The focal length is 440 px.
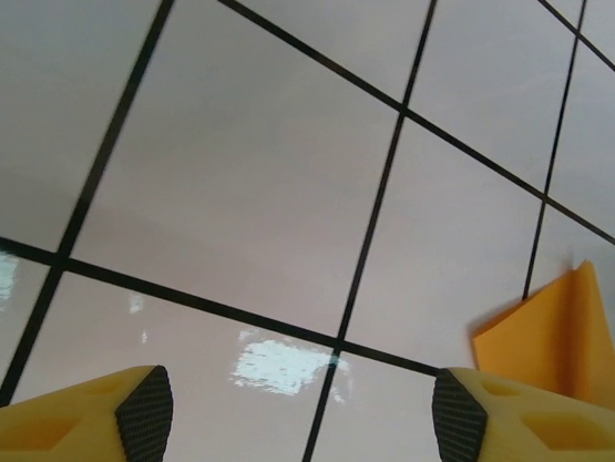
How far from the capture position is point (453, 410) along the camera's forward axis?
0.275 feet

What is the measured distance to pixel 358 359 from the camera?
0.17 m

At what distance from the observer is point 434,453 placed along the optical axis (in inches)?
7.42

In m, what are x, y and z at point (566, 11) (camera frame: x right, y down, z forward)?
(0.143, -0.121, 0.242)

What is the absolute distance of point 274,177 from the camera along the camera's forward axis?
156 mm

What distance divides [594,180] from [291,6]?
199 mm

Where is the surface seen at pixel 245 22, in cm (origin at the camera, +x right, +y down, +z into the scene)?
(-2.2, -7.3, 15.2)

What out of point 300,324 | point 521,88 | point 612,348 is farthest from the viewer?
point 612,348

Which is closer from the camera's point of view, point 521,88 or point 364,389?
point 364,389

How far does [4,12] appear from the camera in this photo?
0.12m

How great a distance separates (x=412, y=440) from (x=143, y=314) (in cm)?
12.3

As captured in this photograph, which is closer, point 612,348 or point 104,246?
point 104,246

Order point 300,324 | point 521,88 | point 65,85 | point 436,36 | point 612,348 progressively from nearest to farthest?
point 65,85 < point 300,324 < point 436,36 < point 521,88 < point 612,348

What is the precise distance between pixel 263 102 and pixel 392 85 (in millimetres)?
60

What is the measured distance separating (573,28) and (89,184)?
0.863 ft

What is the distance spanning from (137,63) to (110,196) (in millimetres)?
43

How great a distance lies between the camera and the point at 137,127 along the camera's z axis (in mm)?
134

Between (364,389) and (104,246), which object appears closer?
(104,246)

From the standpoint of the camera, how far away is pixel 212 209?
14.5 cm

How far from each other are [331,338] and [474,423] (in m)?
0.09

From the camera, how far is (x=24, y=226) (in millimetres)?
119

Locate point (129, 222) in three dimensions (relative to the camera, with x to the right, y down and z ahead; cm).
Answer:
(-5.5, -0.3, 13.2)

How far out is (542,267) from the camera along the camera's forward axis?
22.7 cm
